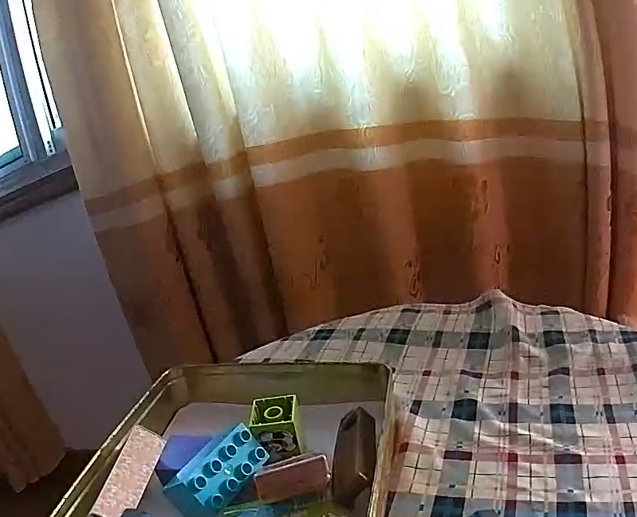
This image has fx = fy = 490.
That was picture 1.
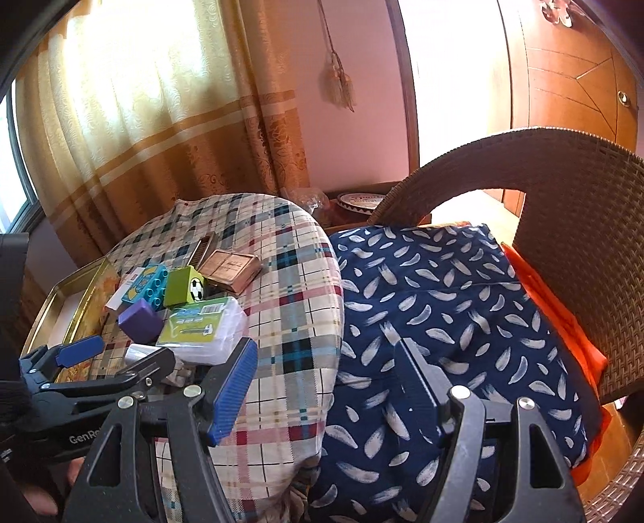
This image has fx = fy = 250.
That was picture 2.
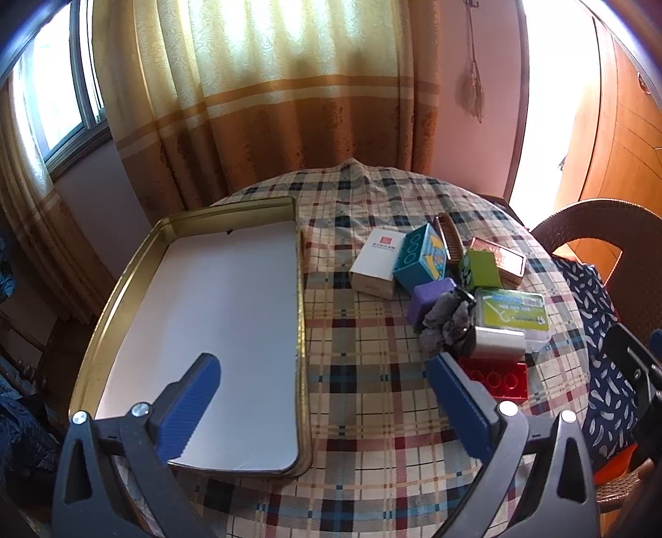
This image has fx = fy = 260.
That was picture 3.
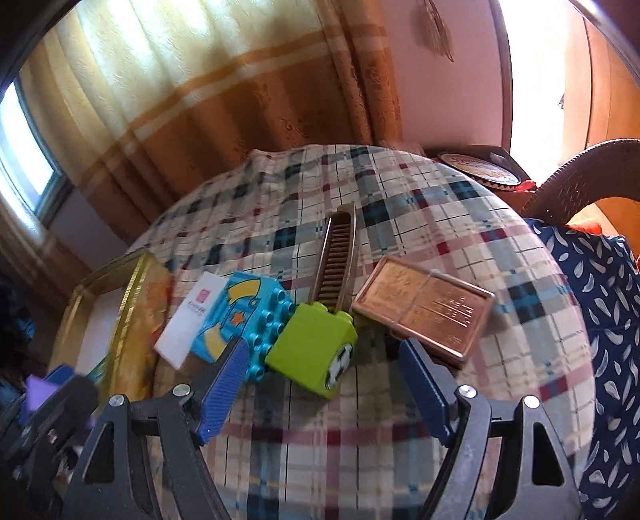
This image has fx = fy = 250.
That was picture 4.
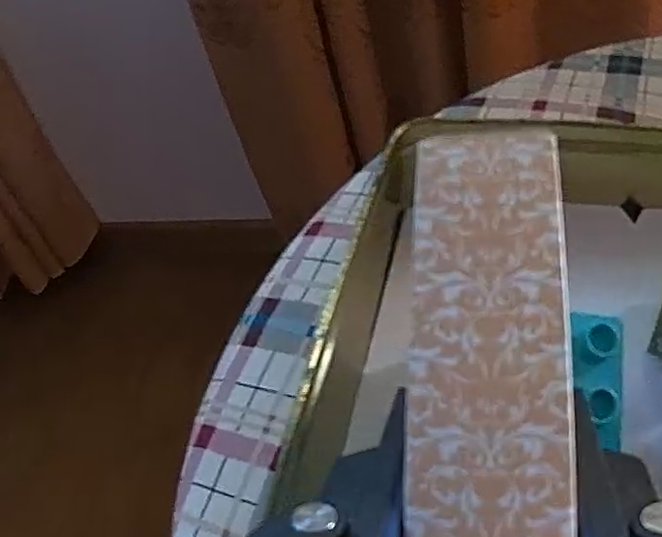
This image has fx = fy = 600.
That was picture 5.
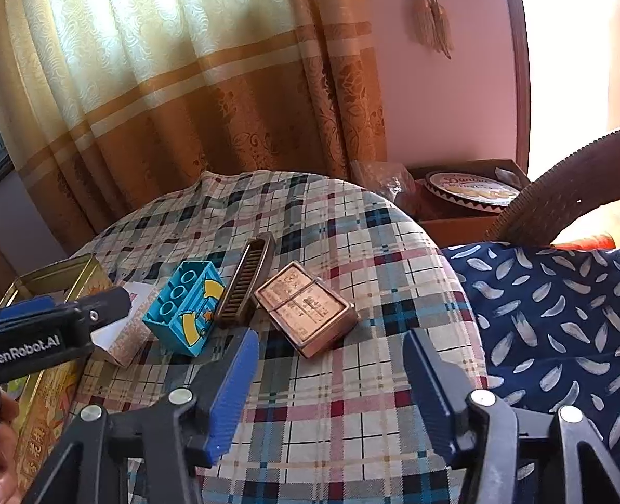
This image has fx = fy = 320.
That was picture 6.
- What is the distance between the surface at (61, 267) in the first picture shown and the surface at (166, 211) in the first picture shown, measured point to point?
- Around 16.9 inches.
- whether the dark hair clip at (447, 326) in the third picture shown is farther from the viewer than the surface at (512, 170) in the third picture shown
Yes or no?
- No.
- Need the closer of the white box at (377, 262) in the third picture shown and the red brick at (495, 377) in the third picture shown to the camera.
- The red brick.
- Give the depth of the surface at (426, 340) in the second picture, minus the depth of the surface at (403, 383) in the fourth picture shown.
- 4.3 inches.
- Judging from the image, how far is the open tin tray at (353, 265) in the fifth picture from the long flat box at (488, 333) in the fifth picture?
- Around 3.7 inches.
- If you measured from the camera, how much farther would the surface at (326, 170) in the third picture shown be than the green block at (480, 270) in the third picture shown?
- Around 9.2 inches.
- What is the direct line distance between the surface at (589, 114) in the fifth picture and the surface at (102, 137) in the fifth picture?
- Around 39.4 inches.
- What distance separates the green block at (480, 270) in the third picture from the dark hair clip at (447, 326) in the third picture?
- Around 3.6 inches.
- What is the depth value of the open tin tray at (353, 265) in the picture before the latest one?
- Around 7.2 inches.
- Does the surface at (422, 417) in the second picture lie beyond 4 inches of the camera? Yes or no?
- No.
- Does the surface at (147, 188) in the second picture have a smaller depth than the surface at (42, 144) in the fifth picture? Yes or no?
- Yes.
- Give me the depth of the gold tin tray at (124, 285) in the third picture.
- Around 8.3 inches.
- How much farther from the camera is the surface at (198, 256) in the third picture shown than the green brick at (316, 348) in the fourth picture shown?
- 6.9 inches.
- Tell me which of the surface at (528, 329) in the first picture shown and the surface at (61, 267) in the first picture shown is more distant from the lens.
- The surface at (61, 267) in the first picture shown.
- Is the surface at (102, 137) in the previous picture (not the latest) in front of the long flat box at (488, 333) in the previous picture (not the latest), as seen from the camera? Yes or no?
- No.
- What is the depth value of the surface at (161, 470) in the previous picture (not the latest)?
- Around 35.8 inches.
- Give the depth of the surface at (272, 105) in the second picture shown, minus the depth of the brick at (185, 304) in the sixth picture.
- 12.4 inches.
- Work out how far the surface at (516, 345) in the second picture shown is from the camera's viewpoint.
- Around 7.6 inches.
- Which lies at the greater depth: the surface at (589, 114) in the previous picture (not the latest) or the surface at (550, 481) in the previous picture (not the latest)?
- The surface at (589, 114) in the previous picture (not the latest).
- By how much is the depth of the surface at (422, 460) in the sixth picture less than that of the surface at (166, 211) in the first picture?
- 27.1 inches.
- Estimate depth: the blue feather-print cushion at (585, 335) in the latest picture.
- Around 7.4 inches.
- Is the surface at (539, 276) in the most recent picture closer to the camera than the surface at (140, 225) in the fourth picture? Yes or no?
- Yes.
